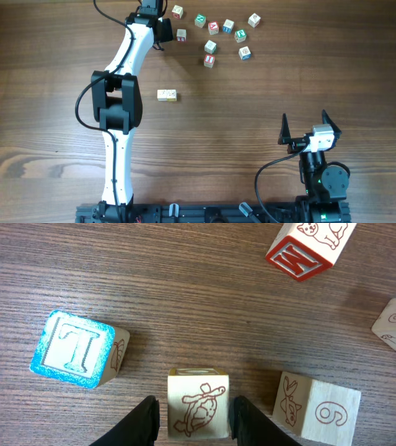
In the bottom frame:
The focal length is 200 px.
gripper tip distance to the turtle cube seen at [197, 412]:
0.004 metres
